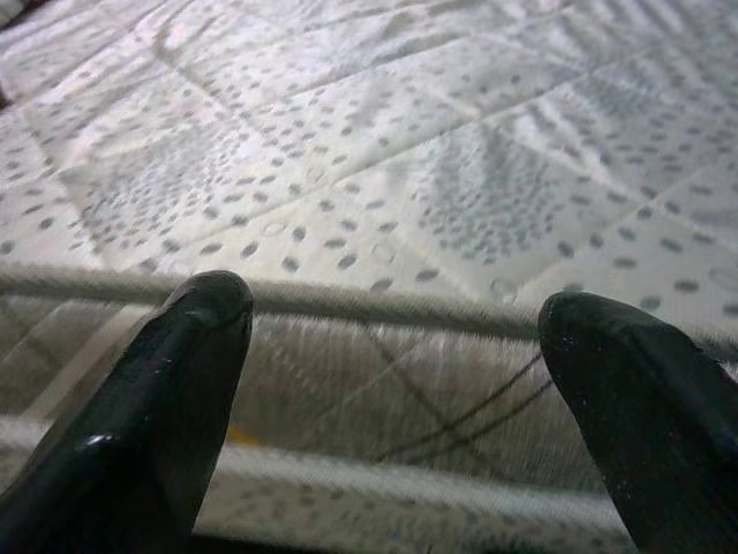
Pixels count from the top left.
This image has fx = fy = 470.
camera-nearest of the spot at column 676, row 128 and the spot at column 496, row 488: spot at column 496, row 488
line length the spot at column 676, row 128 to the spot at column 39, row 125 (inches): 14.1
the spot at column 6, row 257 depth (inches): 7.5
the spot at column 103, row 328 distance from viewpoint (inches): 6.9
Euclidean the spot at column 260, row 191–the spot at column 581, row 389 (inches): 6.8
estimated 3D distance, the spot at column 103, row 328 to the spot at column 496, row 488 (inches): 6.3
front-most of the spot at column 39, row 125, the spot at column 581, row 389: spot at column 581, row 389
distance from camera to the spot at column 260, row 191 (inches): 8.6
